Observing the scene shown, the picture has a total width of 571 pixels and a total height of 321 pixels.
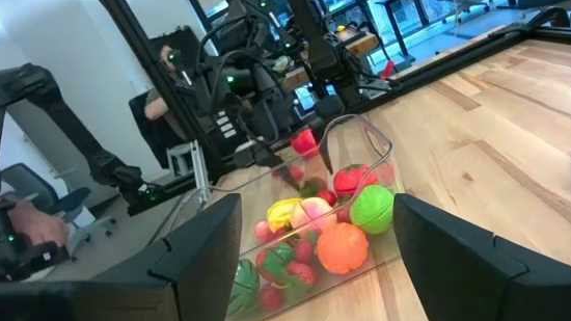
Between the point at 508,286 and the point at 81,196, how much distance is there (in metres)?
5.086

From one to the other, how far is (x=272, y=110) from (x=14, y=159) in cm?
475.0

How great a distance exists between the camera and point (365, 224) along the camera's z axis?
1.006 ft

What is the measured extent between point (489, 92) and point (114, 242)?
3903 mm

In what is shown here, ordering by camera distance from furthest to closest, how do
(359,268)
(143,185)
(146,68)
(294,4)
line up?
(143,185) → (146,68) → (294,4) → (359,268)

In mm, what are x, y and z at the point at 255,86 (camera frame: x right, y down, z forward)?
(-42, -107, 489)

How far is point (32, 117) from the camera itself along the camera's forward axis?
4054 mm

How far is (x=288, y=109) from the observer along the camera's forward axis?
465 millimetres

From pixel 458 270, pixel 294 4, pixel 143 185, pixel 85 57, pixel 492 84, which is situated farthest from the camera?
pixel 85 57

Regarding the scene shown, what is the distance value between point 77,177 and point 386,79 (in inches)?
181.11

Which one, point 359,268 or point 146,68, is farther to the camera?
point 146,68

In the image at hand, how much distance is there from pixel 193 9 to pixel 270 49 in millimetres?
3708

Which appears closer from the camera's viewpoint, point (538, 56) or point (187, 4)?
point (538, 56)

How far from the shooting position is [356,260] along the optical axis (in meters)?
0.316

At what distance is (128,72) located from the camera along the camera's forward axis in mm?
3766

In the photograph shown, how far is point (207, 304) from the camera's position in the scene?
0.073 metres

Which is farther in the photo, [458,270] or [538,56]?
[538,56]

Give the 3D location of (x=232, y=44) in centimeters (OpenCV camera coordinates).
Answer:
(-7.9, -17.3, 50.0)

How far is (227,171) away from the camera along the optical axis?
83.0 centimetres

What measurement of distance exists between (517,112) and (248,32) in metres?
0.391

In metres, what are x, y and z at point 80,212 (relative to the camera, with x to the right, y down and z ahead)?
(-2.613, 0.661, 4.372)

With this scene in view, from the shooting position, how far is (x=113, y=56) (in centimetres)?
370.4

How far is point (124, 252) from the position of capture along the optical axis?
3287mm
